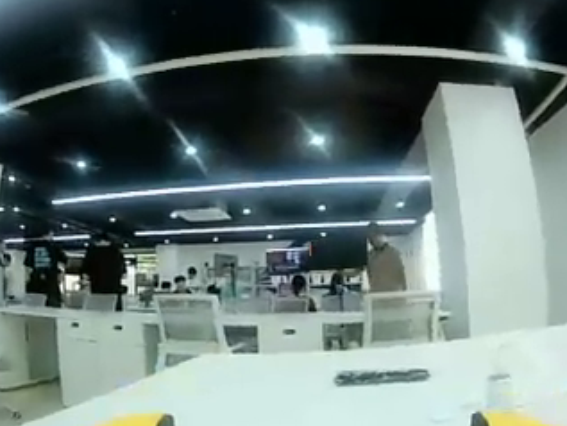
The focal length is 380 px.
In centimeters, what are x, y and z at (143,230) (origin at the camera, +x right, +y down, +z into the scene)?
(-202.7, 22.6, 523.3)

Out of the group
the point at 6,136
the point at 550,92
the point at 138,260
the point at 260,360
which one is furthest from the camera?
the point at 138,260

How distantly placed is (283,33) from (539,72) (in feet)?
7.492

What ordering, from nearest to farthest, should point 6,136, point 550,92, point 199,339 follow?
point 199,339, point 550,92, point 6,136

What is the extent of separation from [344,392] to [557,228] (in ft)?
11.965

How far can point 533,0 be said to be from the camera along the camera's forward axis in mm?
1961

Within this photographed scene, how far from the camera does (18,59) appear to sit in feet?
8.285

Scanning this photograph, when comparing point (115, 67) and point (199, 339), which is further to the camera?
point (115, 67)

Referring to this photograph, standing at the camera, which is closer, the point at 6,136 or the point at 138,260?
the point at 6,136

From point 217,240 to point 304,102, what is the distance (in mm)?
2323

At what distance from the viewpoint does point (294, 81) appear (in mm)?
3252

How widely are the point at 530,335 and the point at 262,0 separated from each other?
8.352 ft

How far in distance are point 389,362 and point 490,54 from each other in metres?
2.654

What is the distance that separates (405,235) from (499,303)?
2744mm

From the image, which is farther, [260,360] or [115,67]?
[115,67]

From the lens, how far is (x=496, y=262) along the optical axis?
2.362m

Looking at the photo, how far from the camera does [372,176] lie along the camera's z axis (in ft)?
15.164

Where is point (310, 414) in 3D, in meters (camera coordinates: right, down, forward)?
(0.027, 0.234, 0.397)

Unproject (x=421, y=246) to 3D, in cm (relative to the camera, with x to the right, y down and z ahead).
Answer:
(186.3, 44.1, 489.2)

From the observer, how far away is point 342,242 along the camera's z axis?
4828 mm

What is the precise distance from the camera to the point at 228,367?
2.382 feet

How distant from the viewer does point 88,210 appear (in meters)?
5.069

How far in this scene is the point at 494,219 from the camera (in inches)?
96.36
